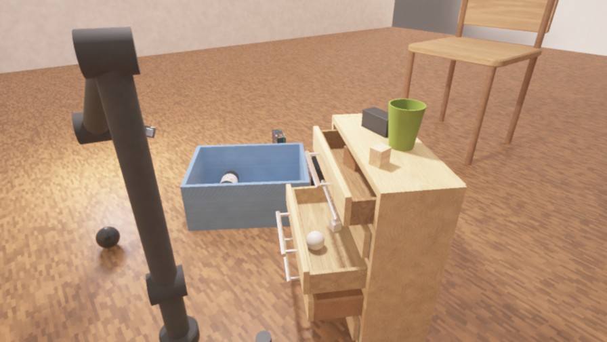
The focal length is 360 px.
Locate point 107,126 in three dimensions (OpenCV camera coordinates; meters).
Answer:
(-0.385, -0.087, 0.700)

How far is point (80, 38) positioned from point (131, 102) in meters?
0.101

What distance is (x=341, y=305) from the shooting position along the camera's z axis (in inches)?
29.46

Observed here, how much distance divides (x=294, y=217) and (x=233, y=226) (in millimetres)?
410

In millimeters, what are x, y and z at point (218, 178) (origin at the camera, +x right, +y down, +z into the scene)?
(-337, 31, 1416)

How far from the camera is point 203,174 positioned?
1385mm

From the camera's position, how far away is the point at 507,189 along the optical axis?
141.4 cm

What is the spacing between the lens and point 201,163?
1.355 meters

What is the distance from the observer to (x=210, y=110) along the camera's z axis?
2195 millimetres

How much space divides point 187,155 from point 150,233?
1.075 meters

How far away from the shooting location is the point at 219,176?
1412 mm

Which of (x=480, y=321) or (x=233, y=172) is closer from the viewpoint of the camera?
(x=480, y=321)

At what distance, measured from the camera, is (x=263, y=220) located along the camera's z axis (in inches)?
46.46

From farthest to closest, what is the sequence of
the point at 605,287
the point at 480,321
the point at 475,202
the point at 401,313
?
the point at 475,202, the point at 605,287, the point at 480,321, the point at 401,313

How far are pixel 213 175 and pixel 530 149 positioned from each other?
59.15 inches

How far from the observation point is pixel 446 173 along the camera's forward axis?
25.70 inches

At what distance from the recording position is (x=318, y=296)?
2.673 feet

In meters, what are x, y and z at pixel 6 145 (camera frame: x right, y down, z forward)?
(-1.452, -0.124, 1.744)

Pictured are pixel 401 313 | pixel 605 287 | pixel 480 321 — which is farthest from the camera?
pixel 605 287

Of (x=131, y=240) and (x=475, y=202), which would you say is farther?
(x=475, y=202)

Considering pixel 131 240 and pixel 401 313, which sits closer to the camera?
pixel 401 313

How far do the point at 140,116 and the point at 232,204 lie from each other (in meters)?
0.619

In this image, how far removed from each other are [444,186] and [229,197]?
27.60 inches
